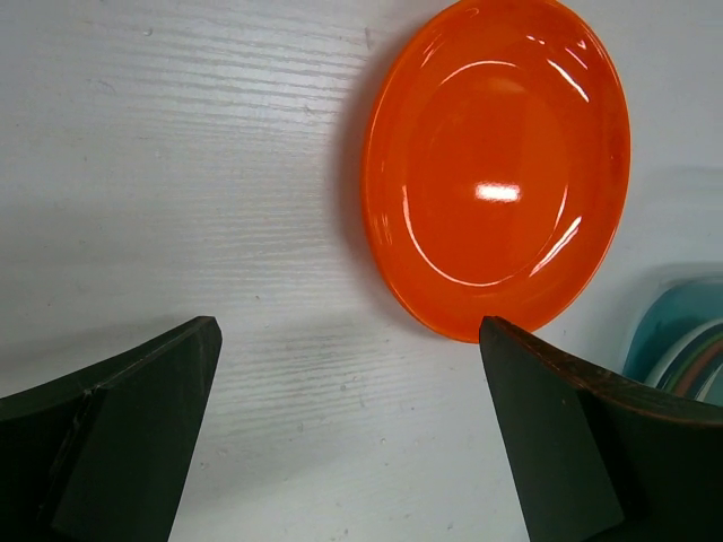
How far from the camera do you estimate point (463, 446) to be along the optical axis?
23.9 centimetres

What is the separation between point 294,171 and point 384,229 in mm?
41

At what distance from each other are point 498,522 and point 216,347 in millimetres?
217

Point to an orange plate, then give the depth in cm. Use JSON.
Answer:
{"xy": [497, 169], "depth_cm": 20.1}

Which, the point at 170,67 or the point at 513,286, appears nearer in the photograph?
the point at 170,67

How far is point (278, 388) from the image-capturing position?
18.5 cm

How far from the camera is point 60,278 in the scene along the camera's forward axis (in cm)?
14.3

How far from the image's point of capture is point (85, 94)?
0.135 meters

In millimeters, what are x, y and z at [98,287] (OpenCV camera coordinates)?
(-90, 3, 148)

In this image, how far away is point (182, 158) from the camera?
150 mm

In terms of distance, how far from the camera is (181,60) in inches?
5.65

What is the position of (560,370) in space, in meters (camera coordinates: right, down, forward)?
(0.042, 0.020, 0.094)

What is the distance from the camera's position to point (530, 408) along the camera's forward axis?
107 millimetres

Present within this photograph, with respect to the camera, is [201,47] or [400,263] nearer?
[201,47]

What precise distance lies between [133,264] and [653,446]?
6.01 inches

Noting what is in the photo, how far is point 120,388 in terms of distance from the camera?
0.091 m

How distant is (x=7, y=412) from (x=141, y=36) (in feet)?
0.387

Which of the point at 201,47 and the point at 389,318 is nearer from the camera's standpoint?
the point at 201,47
